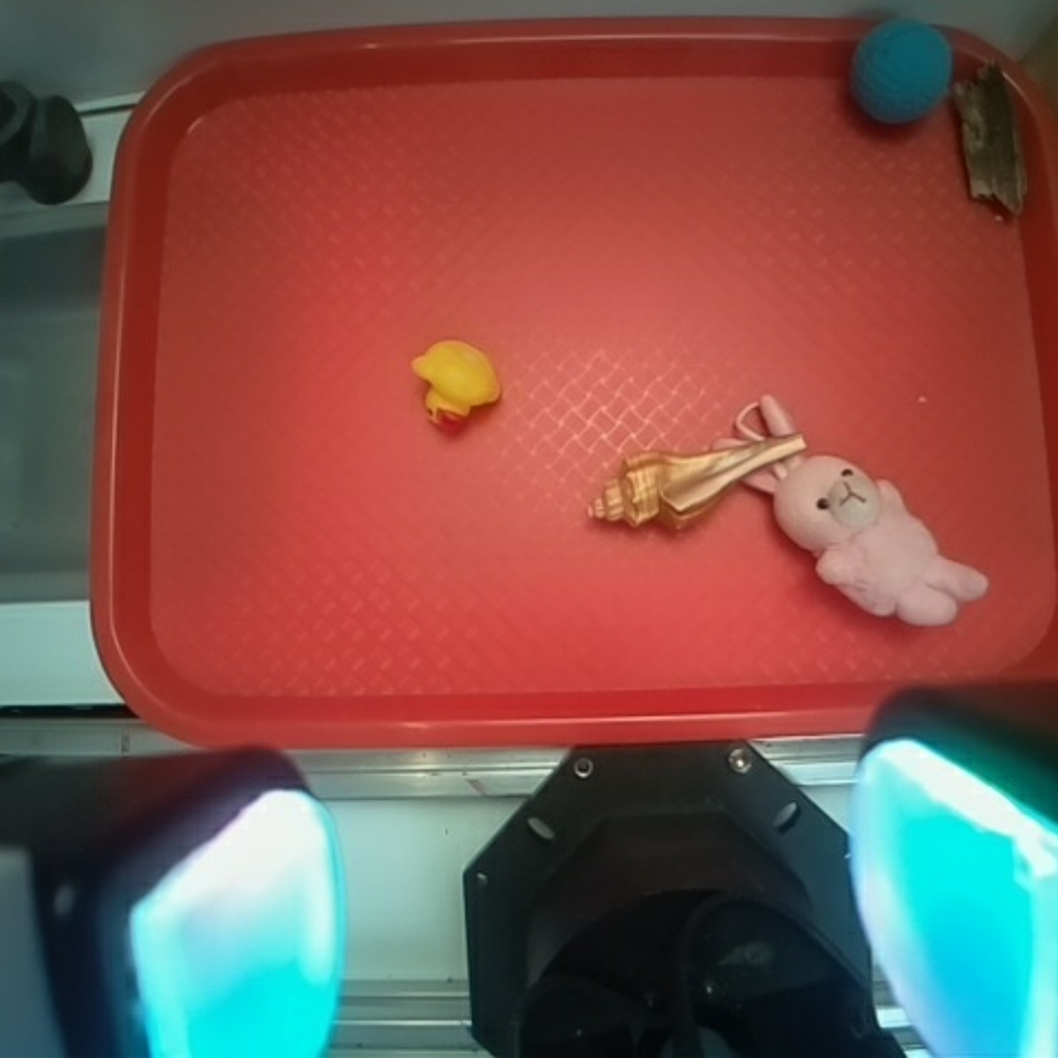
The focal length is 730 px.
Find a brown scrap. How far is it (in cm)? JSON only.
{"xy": [988, 139], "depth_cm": 28.8}
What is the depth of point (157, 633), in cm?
29.0
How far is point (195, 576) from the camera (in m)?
0.29
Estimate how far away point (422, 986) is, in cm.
28.8
